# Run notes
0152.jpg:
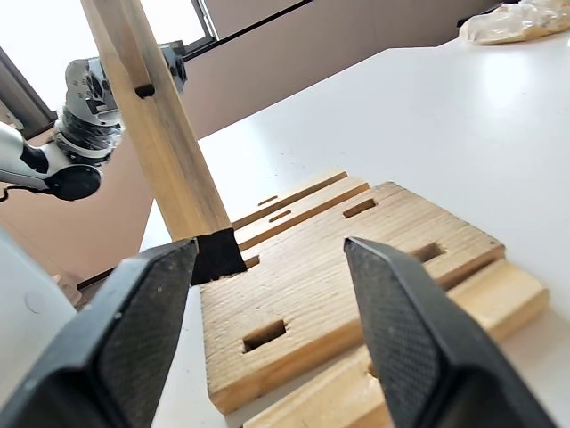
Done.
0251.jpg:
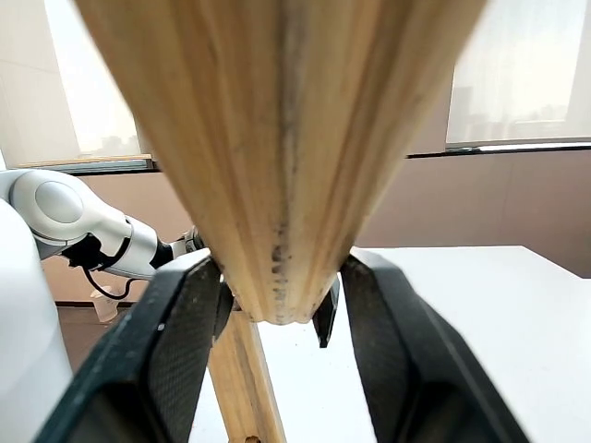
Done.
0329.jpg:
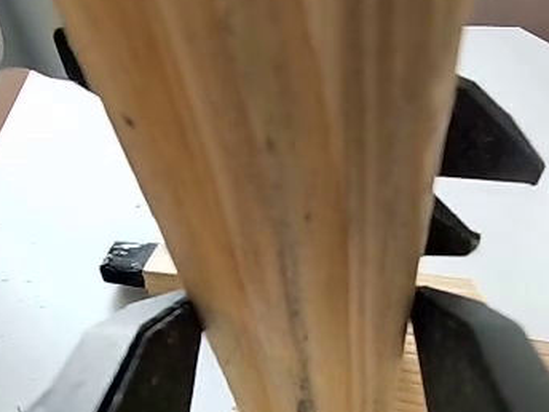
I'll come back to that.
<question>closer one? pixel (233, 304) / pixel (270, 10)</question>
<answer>pixel (270, 10)</answer>
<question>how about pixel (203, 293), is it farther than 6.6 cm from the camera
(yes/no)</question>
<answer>yes</answer>
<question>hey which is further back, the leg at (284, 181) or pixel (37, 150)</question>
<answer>pixel (37, 150)</answer>
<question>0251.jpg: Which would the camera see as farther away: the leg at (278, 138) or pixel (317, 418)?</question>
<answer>pixel (317, 418)</answer>
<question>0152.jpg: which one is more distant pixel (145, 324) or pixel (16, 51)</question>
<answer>pixel (16, 51)</answer>
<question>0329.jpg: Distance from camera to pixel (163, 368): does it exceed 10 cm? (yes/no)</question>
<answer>no</answer>
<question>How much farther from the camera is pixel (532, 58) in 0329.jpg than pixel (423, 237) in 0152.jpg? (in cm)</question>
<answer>50.2 cm</answer>
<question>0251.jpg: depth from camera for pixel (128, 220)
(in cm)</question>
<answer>approx. 35.3 cm</answer>
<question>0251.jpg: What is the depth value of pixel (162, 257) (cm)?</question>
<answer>approx. 38.5 cm</answer>
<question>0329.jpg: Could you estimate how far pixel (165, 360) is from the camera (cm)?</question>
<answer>approx. 7.9 cm</answer>
